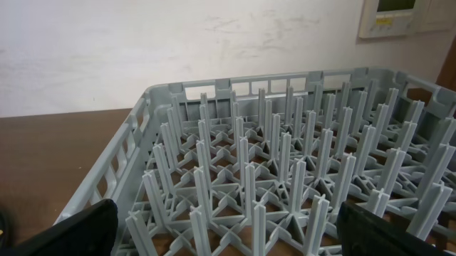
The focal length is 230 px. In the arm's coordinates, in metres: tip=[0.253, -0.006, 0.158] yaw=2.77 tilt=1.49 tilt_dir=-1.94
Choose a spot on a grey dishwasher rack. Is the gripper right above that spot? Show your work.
Grey dishwasher rack: at (286, 156)
Going straight down, the gripper lands: below the picture
Offset right in the picture ≈ 0.071 m
Offset up in the picture ≈ 0.186 m
Picture right, in the arm's axes = (cos(yaw), sin(yaw)) = (cos(2.77), sin(2.77)) = (-0.932, 0.363)
Picture up, in the arm's axes = (-sin(yaw), cos(yaw)) = (-0.363, -0.932)
Move = offset right × picture right + offset up × picture up = 0.071 × (-0.932, 0.363) + 0.186 × (-0.363, -0.932) = (-0.134, -0.148) m
Target = tip + move = (0.253, -0.006) + (-0.134, -0.148) = (0.119, -0.154) m
Distance to move = √((-0.134)² + (-0.148)²) = 0.200 m
Lined up (within 0.02 m)? 0.200 ≥ 0.02, so no
